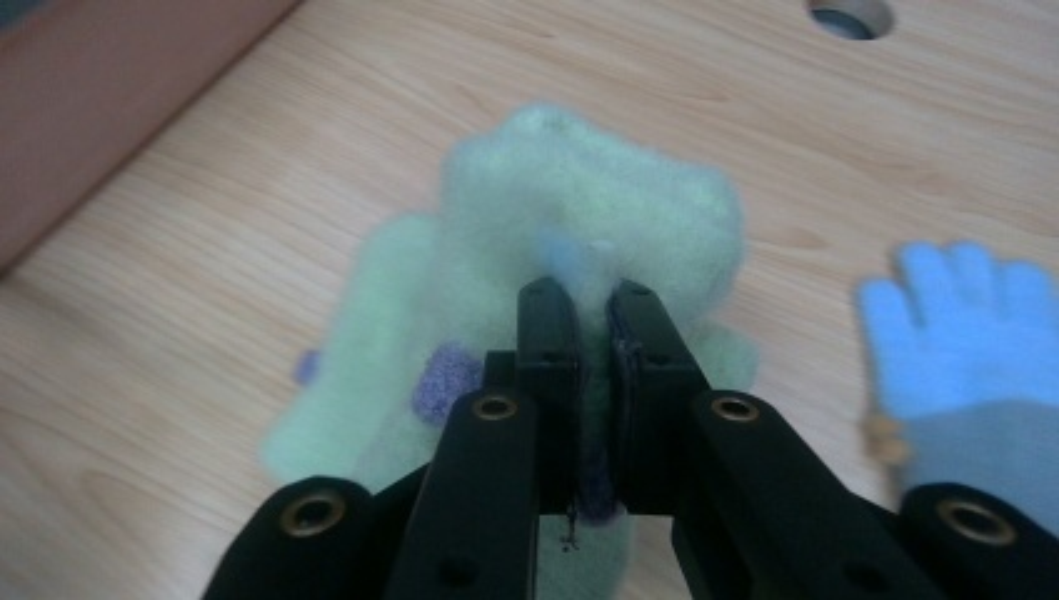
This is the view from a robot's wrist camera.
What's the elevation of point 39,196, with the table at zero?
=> 18mm
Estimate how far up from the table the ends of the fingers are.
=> 100mm
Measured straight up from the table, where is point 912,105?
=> 0mm
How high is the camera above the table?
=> 203mm
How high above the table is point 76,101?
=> 39mm
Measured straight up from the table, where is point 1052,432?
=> 15mm
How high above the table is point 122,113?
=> 22mm
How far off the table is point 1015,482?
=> 17mm
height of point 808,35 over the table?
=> 0mm
